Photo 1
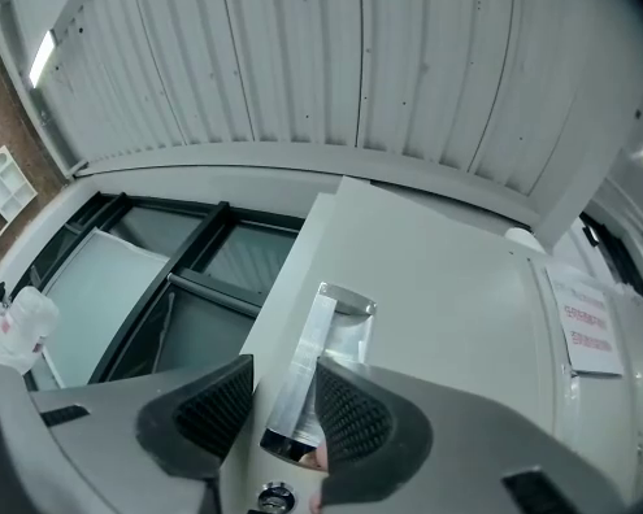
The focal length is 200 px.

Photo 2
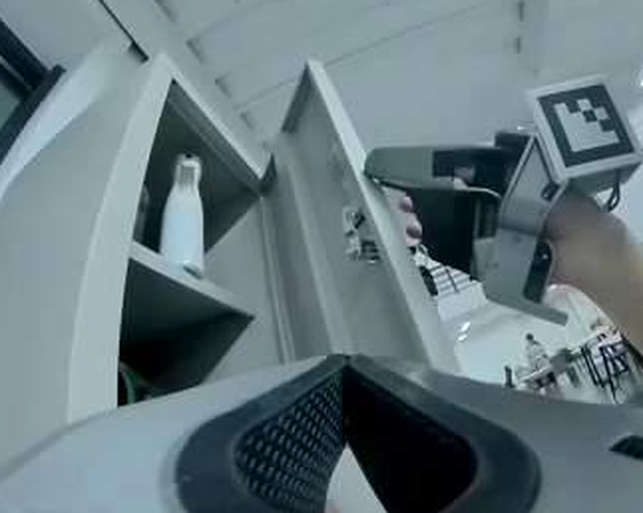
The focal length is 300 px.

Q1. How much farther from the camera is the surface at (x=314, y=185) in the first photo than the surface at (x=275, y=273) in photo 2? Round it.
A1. 0.7 meters

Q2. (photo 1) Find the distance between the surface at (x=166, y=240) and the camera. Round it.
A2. 1.4 meters

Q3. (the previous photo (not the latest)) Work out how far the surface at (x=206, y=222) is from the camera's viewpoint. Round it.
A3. 1.2 meters

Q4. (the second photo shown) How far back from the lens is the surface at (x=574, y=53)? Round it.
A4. 1.4 meters

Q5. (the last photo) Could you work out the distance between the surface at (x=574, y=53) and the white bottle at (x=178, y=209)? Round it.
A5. 2.6 meters

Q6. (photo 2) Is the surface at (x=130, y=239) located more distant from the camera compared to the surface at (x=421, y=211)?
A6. no

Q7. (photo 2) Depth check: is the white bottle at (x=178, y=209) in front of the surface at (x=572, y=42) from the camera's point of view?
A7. yes

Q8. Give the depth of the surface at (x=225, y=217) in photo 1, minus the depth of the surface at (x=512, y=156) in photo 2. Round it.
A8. 1.2 meters

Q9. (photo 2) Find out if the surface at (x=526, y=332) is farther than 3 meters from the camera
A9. yes

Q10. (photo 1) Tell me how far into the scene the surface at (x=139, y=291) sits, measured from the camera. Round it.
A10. 1.0 meters

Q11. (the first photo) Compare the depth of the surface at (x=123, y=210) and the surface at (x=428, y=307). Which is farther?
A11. the surface at (x=123, y=210)

